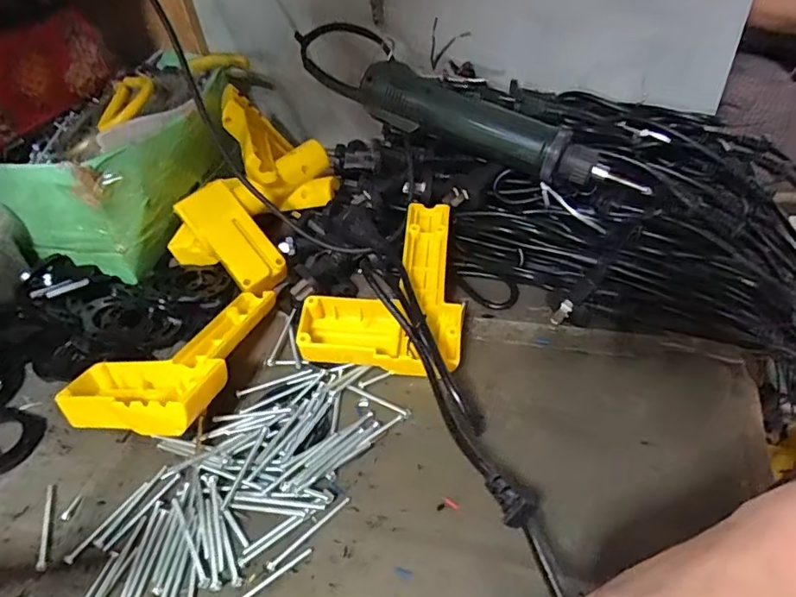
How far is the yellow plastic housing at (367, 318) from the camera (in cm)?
42.3
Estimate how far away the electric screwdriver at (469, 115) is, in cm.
46.2
